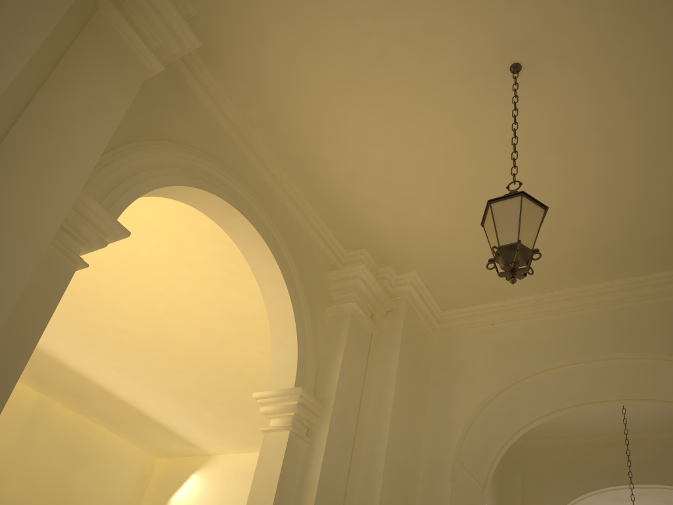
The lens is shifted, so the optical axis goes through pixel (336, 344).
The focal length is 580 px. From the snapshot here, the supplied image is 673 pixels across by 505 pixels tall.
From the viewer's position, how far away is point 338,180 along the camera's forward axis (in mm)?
6823

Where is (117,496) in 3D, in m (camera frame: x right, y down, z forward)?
(-6.11, 4.24, 16.08)

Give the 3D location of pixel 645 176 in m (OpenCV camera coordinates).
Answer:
(3.25, -1.77, 6.06)

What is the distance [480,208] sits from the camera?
6.81m

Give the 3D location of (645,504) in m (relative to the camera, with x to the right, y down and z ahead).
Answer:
(5.96, 3.10, 11.12)

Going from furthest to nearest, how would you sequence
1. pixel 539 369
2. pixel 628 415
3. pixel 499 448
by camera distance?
pixel 628 415 > pixel 499 448 > pixel 539 369

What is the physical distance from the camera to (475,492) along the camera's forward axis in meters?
8.07

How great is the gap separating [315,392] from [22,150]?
13.3 feet

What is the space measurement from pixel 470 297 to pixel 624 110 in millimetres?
3278

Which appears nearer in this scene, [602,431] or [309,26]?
[309,26]

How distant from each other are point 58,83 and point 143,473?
47.7 feet

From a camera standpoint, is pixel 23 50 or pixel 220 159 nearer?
pixel 23 50

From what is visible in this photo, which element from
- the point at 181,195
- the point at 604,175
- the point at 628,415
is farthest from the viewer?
the point at 628,415

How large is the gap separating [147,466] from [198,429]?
3.39 metres

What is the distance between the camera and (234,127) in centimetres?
628

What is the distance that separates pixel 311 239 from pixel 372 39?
2623 mm

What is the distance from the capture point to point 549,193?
21.2 feet

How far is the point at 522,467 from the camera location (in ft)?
38.1

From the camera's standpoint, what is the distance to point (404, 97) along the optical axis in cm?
576

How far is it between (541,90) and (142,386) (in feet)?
34.5

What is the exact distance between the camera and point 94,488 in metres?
15.5

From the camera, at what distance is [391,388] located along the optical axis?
732 centimetres

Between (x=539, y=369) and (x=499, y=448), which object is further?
(x=499, y=448)
